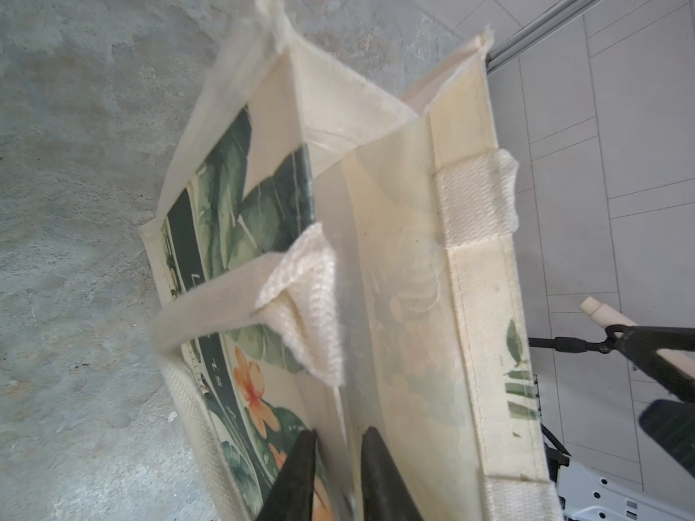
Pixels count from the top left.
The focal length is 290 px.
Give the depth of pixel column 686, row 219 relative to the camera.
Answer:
55.2 centimeters.
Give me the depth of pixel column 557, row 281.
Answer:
69.3 centimeters.
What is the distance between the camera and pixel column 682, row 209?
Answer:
55.5 centimeters.
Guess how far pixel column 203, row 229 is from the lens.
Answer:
13.0 centimeters.
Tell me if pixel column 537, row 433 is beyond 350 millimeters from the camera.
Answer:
No.
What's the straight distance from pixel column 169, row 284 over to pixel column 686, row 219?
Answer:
83.8 centimeters.
